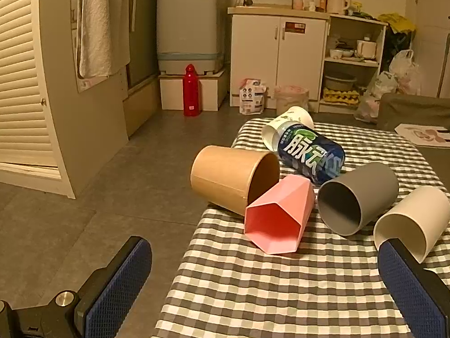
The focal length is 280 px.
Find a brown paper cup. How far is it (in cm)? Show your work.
Location: (228, 177)
Opposite edges: (219, 206), (247, 149)
Size in the image = √((247 − 219)² + (206 − 149)²) = 64 px
True size ≈ 7.6 cm
Distance = focal length × true size ÷ size in the image = 280 × 7.6 ÷ 64 = 33.2 cm
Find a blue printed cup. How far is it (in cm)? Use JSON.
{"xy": [310, 154], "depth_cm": 40.5}
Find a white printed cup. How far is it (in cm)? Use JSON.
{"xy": [290, 116], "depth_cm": 51.0}
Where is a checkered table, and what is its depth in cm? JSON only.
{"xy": [296, 327], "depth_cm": 21.8}
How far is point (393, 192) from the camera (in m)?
0.336
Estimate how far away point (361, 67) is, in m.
2.170
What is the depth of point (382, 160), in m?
0.509
